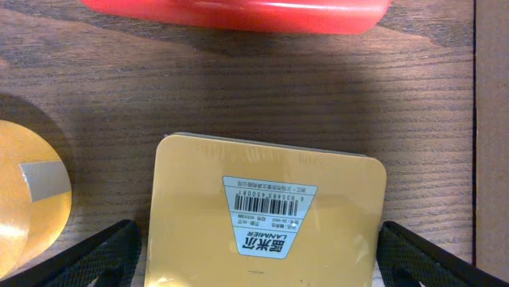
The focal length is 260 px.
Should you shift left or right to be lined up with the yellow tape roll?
Left.
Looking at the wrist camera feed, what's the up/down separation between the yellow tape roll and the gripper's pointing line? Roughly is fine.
18 mm up.
